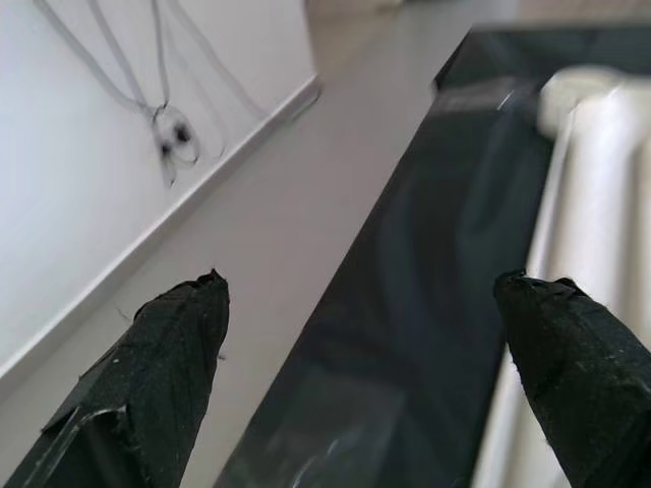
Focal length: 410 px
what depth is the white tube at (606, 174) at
Roughly 8.8in from the viewpoint.
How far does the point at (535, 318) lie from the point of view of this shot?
It's about 3.3in away.
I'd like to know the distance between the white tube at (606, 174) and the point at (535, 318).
About 7.3in, straight-line.
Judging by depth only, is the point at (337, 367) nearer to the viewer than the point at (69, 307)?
Yes
